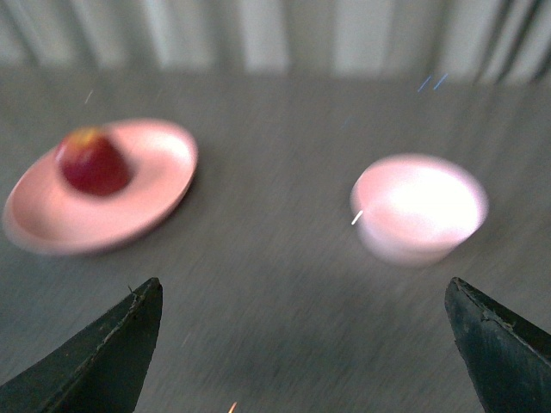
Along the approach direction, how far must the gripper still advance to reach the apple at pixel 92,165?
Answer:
Close to 28.1cm.
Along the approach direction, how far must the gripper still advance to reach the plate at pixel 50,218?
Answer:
Close to 25.9cm.
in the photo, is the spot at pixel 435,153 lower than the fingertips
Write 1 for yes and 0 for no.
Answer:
0.
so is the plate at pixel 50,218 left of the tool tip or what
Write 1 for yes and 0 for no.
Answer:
1
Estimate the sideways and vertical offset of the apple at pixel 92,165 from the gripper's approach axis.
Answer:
Move the gripper 21.5cm left and 7.9cm down.
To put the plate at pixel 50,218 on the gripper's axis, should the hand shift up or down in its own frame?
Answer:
It's down in the gripper's frame.
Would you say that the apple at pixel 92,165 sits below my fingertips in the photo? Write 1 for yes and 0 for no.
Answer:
0.
